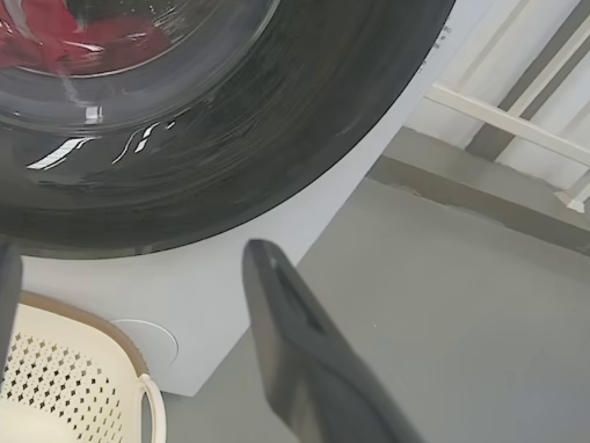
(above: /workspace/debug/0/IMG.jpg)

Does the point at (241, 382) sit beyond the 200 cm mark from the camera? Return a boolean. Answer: false
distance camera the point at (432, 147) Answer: around 166.7 cm
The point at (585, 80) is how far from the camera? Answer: around 171.0 cm
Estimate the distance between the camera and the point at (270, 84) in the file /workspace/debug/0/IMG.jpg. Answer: around 39.8 cm
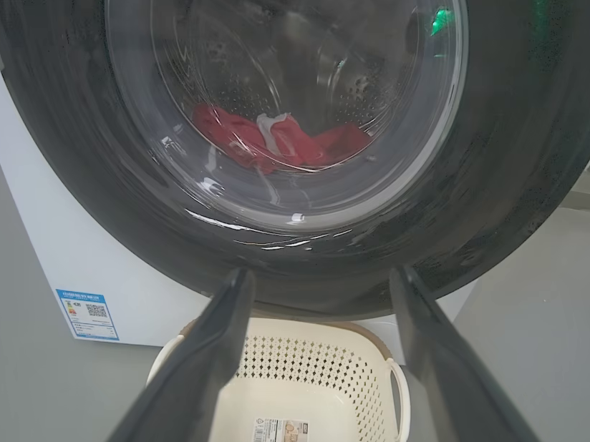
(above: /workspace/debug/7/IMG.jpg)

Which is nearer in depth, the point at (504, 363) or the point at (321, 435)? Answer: the point at (321, 435)
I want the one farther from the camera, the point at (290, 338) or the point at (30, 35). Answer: the point at (290, 338)
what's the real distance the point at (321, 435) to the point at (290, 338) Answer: around 15.6 cm
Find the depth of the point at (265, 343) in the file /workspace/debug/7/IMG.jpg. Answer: around 53.9 cm
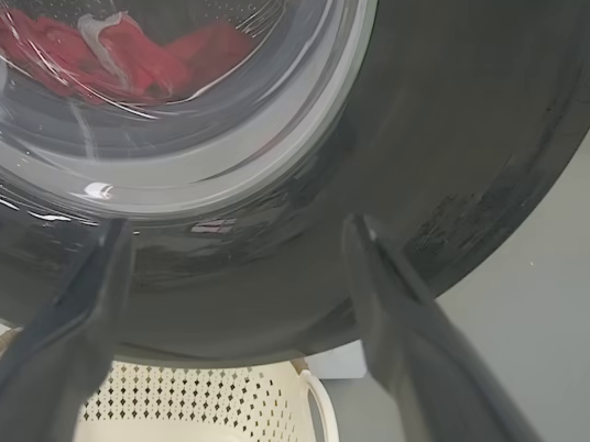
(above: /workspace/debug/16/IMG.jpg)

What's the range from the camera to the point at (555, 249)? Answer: around 102.6 cm
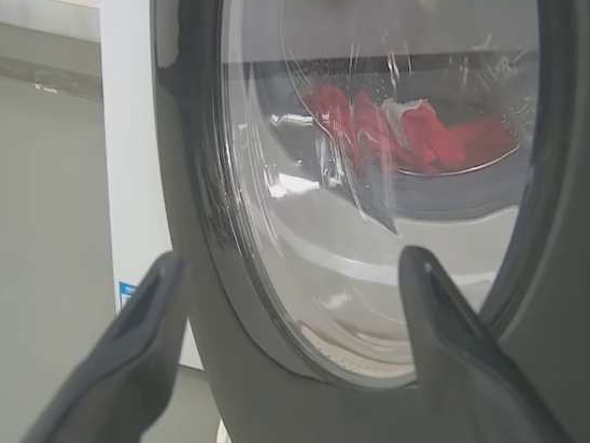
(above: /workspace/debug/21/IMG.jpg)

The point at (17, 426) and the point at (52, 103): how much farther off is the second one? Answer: around 63.4 cm
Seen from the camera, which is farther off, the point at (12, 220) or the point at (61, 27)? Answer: the point at (61, 27)
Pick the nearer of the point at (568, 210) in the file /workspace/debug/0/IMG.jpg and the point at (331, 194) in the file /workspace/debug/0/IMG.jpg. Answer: the point at (331, 194) in the file /workspace/debug/0/IMG.jpg
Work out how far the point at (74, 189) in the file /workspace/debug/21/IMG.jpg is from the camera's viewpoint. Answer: around 101.5 cm
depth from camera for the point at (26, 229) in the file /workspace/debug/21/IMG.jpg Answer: around 90.8 cm
